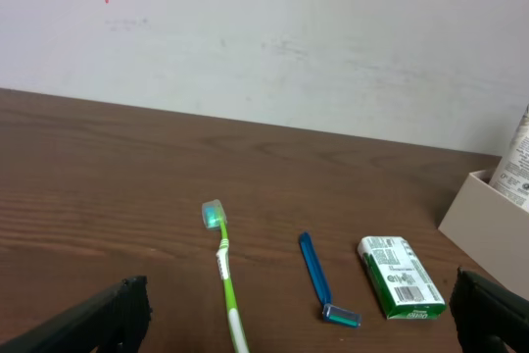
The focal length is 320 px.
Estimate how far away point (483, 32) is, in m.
0.56
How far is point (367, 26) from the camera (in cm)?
53.3
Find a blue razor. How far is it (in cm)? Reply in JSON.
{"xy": [336, 315], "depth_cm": 27.4}
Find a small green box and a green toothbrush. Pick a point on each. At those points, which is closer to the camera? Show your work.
Small green box: at (406, 290), depth ≈ 29.2 cm
Green toothbrush: at (215, 217), depth ≈ 34.6 cm
Depths: 29.2 < 34.6
Closer: small green box
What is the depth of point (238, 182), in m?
0.43
